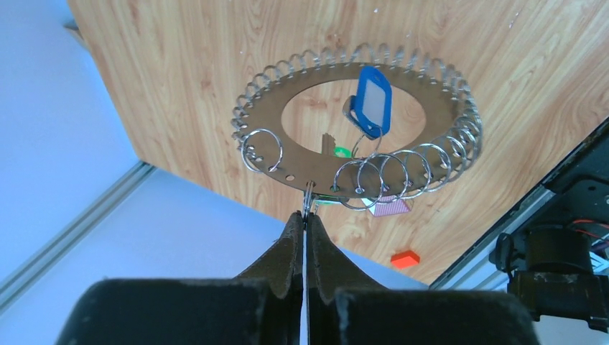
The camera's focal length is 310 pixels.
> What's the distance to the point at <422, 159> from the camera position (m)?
approx. 0.159 m
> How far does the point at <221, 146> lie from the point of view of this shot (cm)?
approx. 57.0 cm
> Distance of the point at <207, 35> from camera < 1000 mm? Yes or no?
yes
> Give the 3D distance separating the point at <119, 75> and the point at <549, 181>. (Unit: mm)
approx. 671 mm
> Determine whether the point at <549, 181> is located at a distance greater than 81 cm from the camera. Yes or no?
no
